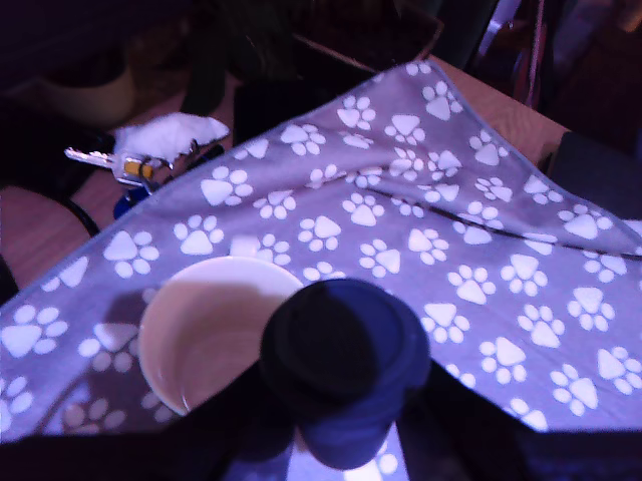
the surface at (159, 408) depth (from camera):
0.257 metres.
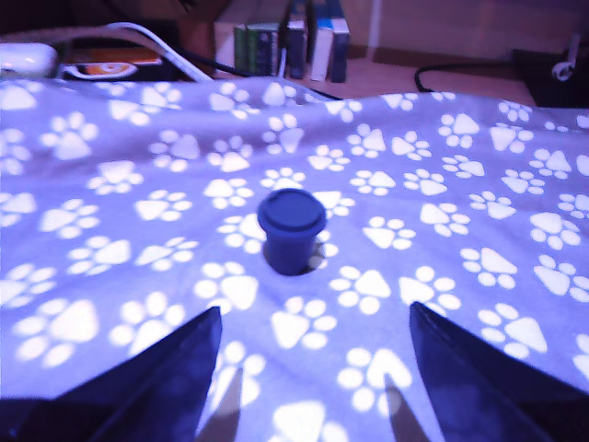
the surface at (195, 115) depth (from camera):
0.291 metres.
